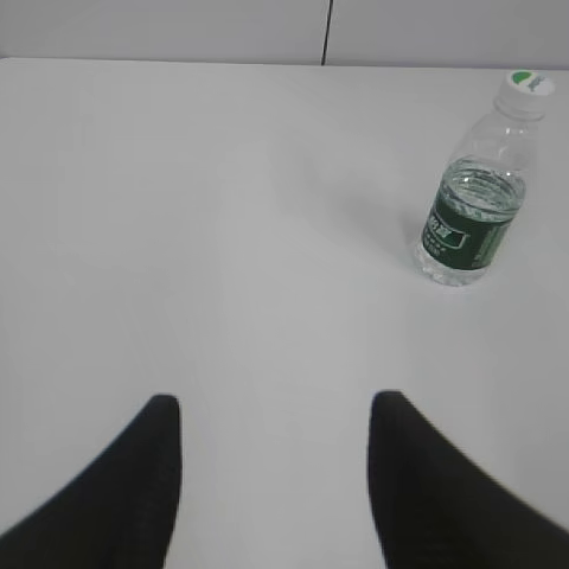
How far forward is the bottle @ 471,221, measured from the fingertips along where the gripper points? Reply in plain English. -> The axial distance from the jaws to the bottle @ 471,221 is 316 mm.
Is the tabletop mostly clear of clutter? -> Yes, most of the tabletop is empty.
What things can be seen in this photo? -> A clear plastic bottle with a green label and a white cap, a white tabletop, and two dark gripper fingers are in view.
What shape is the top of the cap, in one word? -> Round
Please say if the bottle @ 471,221 is on the left or right of the tool. Reply in plain English. -> Relative to my fingers, the bottle @ 471,221 is on my right.
